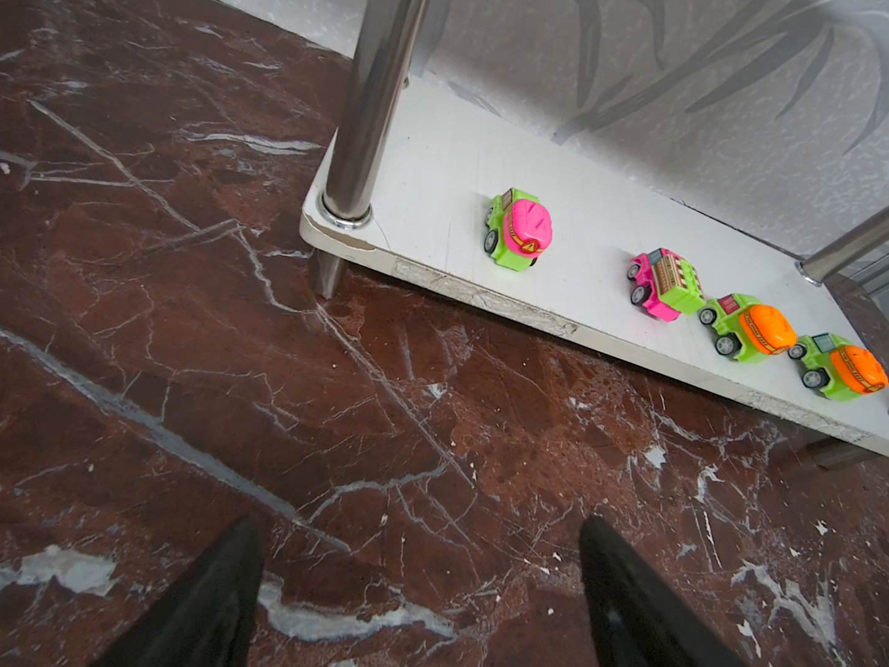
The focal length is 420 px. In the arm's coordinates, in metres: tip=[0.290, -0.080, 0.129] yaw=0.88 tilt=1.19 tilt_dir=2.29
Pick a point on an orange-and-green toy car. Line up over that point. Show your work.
Orange-and-green toy car: pixel (754, 331)
Going straight down, the gripper lands at: (315, 609)
Gap right in the image: about 0.243 m
Gap up in the image: about 0.137 m
Image right, in the arm's axes = (cos(yaw), sin(yaw)) = (cos(0.88), sin(0.88)) = (0.637, 0.771)
Image up, in the arm's axes = (-sin(yaw), cos(yaw)) = (-0.771, 0.637)
Move = gap right * image right + gap up * image up = 0.243 * (0.637, 0.771) + 0.137 * (-0.771, 0.637) = (0.049, 0.275) m
Target = tip + move = (0.290, -0.080) + (0.049, 0.275) = (0.339, 0.195) m
Length of the move = sqrt(0.049^2 + 0.275^2) = 0.279 m
Already lined up (within 0.02 m)? 0.279 >= 0.02, so no
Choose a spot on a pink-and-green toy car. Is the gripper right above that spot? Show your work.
Pink-and-green toy car: pixel (516, 218)
Going straight down, the gripper lands at: (315, 609)
Gap right in the image: about 0.066 m
Gap up in the image: about 0.161 m
Image right, in the arm's axes = (cos(yaw), sin(yaw)) = (cos(0.88), sin(0.88)) = (0.637, 0.771)
Image up, in the arm's axes = (-sin(yaw), cos(yaw)) = (-0.771, 0.637)
Move = gap right * image right + gap up * image up = 0.066 * (0.637, 0.771) + 0.161 * (-0.771, 0.637) = (-0.082, 0.153) m
Target = tip + move = (0.290, -0.080) + (-0.082, 0.153) = (0.208, 0.073) m
Length of the move = sqrt((-0.082)^2 + 0.153^2) = 0.174 m
Lined up (within 0.02 m)? 0.174 >= 0.02, so no
